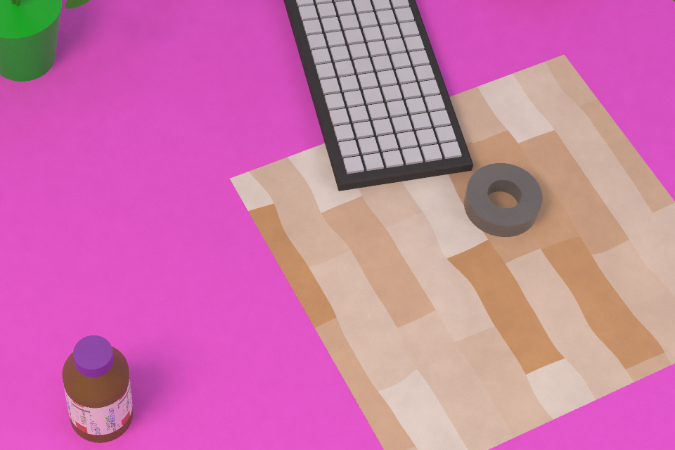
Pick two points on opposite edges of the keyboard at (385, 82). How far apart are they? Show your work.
True size ≈ 13.2 cm
Edges: (314, 103), (439, 67)
Size in the image = sqrt((439 - 314)^2 + (103 - 67)^2) = 130 px
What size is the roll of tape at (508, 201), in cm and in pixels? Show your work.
True size ≈ 7.0 cm
Edges: (467, 188), (539, 212)
Size in the image = sqrt((539 - 467)^2 + (212 - 188)^2) = 76 px
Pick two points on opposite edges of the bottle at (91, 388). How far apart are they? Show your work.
True size ≈ 5.1 cm
Edges: (65, 392), (130, 384)
Size in the image = sqrt((130 - 65)^2 + (392 - 384)^2) = 65 px
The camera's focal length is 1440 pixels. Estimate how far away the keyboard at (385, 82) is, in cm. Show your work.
Distance from the camera = focal length * true size / size in the image = 1440 * 13.2 / 130 = 146.2 cm
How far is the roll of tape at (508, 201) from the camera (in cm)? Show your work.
Distance from the camera = focal length * true size / size in the image = 1440 * 7.0 / 76 = 132.6 cm
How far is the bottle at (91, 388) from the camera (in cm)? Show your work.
Distance from the camera = focal length * true size / size in the image = 1440 * 5.1 / 65 = 113.0 cm
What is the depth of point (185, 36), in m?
1.432
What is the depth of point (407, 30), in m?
1.435
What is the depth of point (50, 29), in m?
1.332
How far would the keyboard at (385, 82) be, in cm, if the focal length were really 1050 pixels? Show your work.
Distance from the camera = focal length * true size / size in the image = 1050 * 13.2 / 130 = 106.6 cm
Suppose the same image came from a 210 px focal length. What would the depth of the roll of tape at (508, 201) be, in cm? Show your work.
Distance from the camera = focal length * true size / size in the image = 210 * 7.0 / 76 = 19.3 cm
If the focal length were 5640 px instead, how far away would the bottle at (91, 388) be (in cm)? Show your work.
Distance from the camera = focal length * true size / size in the image = 5640 * 5.1 / 65 = 442.5 cm
